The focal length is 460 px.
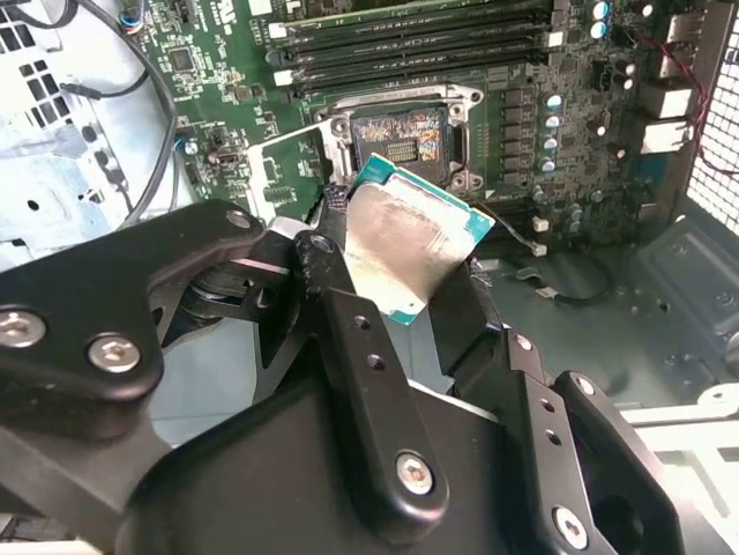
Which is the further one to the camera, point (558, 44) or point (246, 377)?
point (246, 377)

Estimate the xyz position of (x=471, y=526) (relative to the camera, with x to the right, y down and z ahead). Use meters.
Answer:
(0.015, 0.037, 0.066)

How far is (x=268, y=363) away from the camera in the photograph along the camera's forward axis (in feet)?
0.339

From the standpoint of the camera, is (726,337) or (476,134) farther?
(476,134)

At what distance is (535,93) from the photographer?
27.1 cm

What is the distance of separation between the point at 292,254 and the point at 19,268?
58 millimetres

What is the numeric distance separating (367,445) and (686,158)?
0.937ft

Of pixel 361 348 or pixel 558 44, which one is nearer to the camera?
pixel 361 348

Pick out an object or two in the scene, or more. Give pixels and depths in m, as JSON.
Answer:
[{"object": "socket", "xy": [401, 137], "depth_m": 0.286}]

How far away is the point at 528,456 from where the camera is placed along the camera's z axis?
7.7 centimetres

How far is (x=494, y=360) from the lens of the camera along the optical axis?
0.371 ft

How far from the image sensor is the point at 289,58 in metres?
0.251

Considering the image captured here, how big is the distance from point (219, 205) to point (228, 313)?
0.98 inches

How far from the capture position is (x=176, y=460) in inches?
2.25

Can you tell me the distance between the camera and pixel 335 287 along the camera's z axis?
98mm

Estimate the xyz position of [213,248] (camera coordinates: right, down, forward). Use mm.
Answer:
(-31, -5, 91)

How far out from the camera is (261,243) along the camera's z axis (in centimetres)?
11.0

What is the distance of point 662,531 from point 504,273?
26.1 centimetres
